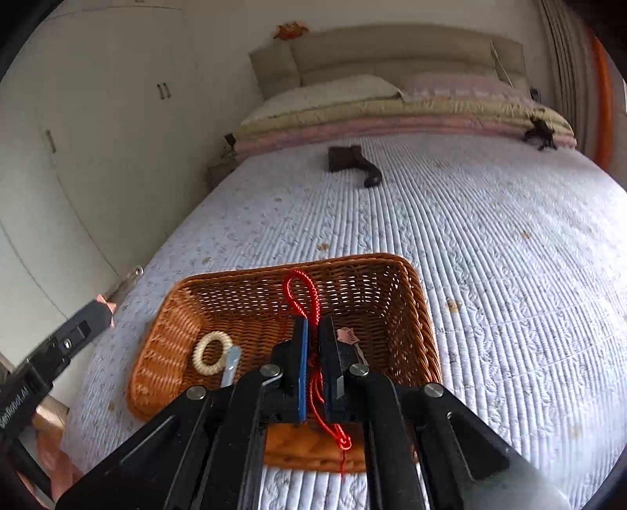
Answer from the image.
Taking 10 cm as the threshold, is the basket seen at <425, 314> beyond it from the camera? yes
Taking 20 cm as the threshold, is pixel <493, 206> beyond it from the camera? yes
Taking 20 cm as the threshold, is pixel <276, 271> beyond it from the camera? yes
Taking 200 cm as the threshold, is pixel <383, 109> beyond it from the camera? no
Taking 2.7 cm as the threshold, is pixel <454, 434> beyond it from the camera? yes
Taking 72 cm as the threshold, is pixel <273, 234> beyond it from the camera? no
